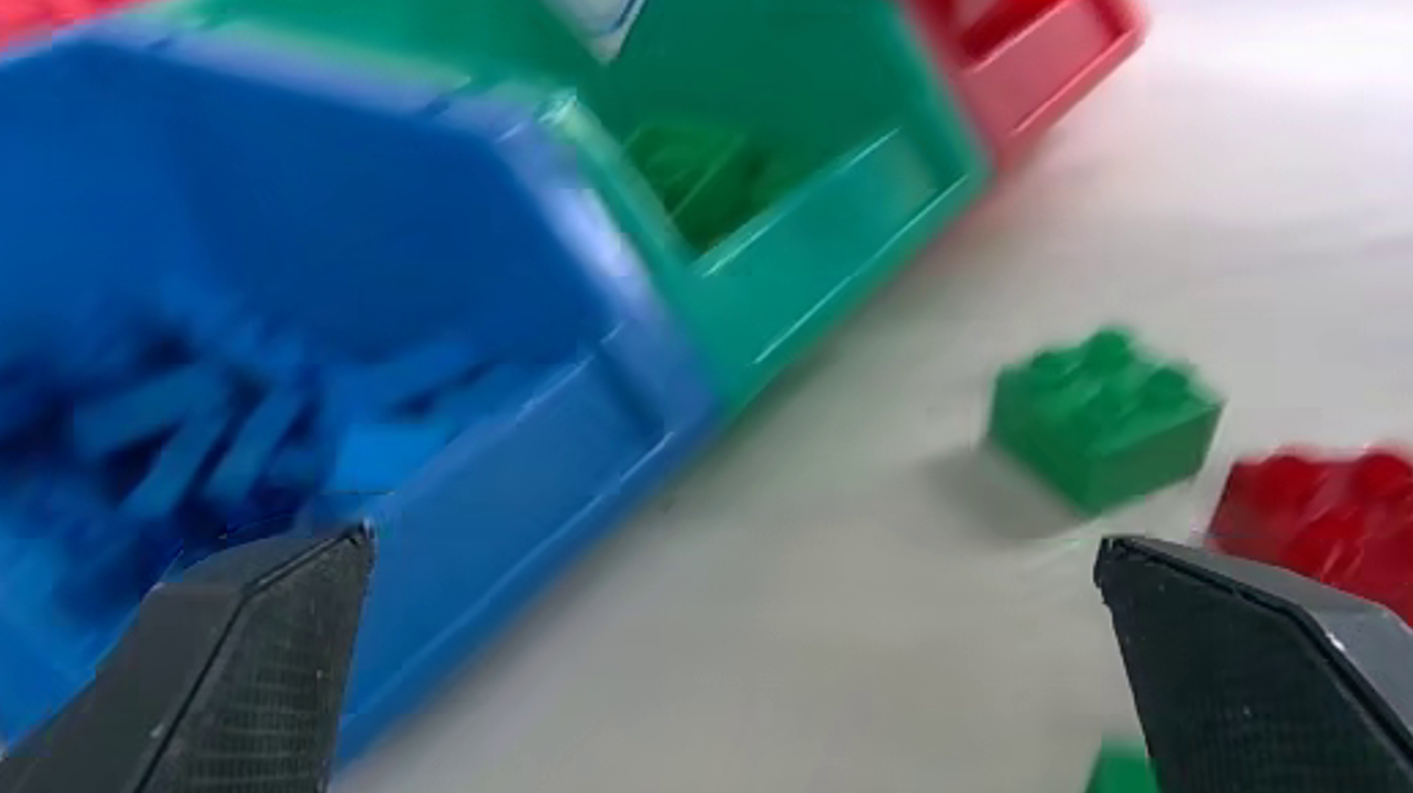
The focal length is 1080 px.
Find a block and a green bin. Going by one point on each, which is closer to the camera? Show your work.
Block: pixel (1110, 425), depth ≈ 21.4 cm
Green bin: pixel (769, 138), depth ≈ 29.6 cm
Compare the depths: 21.4 < 29.6
Closer to the camera: block
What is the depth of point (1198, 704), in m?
0.086
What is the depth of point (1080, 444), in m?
0.215
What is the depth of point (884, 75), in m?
0.269
